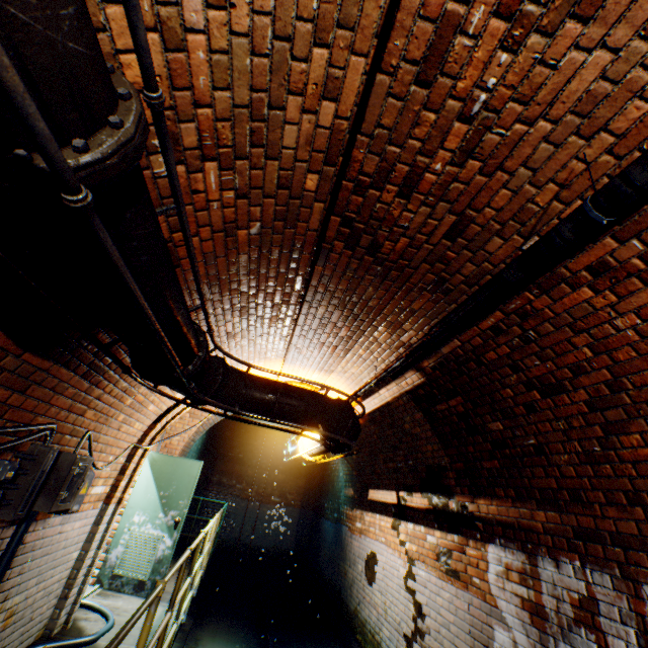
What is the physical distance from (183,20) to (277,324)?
3.20 m

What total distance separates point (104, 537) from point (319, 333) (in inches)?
157

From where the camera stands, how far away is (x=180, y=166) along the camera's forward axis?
73.3 inches

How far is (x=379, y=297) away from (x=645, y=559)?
8.69ft

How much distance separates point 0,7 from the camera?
631 millimetres

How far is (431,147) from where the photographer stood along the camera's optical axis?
1787 millimetres

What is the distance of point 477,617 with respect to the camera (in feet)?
11.5

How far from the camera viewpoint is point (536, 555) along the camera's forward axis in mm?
2979

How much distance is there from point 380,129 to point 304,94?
17.2 inches

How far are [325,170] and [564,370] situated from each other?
2355 mm

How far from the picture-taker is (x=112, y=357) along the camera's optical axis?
229 cm

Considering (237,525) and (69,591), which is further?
(237,525)

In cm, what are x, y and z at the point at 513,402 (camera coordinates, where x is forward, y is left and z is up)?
(308, -181, -75)

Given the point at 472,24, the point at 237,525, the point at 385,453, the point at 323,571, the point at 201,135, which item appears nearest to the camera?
the point at 472,24

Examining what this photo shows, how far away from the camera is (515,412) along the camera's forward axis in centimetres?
310

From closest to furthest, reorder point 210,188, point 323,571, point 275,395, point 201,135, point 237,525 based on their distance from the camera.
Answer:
point 201,135 → point 210,188 → point 275,395 → point 323,571 → point 237,525

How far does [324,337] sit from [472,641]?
3685 mm

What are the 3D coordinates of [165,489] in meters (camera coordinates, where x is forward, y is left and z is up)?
(5.95, 2.91, -3.04)

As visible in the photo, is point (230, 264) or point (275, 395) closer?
point (230, 264)

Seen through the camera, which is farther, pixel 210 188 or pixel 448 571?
pixel 448 571

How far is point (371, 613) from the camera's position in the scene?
589 cm

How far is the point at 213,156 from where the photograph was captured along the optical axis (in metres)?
1.89

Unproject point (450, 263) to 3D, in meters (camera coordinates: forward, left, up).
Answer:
(2.66, -1.03, 0.49)
